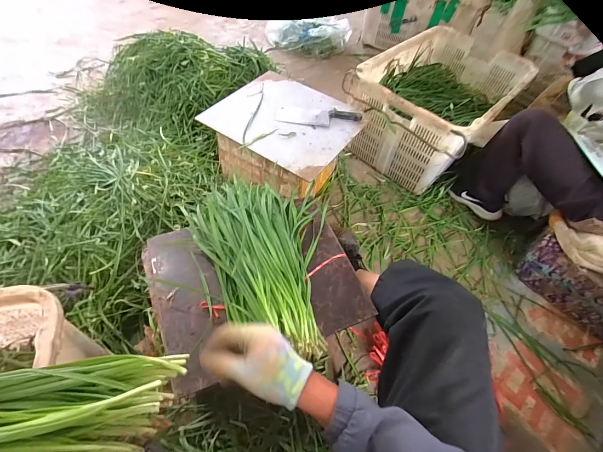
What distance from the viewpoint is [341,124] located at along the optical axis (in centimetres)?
99.9

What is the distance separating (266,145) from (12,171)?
3.437ft

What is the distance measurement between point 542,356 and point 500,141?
2.239 feet

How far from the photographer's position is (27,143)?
1293mm

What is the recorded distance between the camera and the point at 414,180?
115.3 cm

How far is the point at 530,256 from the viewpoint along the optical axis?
0.967m

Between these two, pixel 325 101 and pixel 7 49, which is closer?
pixel 325 101

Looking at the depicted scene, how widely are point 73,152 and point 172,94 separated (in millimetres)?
457

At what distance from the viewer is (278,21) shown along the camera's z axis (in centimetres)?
178.8

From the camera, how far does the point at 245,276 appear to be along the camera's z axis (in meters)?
0.636

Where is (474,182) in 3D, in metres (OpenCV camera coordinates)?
(0.611, -0.152, 1.074)

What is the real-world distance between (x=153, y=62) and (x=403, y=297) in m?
1.384

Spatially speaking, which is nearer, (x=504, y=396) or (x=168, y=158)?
(x=504, y=396)

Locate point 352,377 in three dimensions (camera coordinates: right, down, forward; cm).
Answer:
(14.3, 42.7, 85.9)

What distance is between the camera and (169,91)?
4.280ft

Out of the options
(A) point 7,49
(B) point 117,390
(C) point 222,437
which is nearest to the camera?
(B) point 117,390

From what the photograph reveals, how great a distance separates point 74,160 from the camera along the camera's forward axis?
117.7 centimetres

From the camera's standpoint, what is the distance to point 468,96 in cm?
123.3

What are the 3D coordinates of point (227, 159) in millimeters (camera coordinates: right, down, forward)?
(-260, -233, 1074)

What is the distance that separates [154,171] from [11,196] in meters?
0.527

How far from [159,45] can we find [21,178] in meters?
0.769

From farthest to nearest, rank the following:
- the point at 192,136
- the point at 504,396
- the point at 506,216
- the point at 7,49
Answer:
the point at 7,49, the point at 192,136, the point at 506,216, the point at 504,396

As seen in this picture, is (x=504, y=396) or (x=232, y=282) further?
(x=504, y=396)
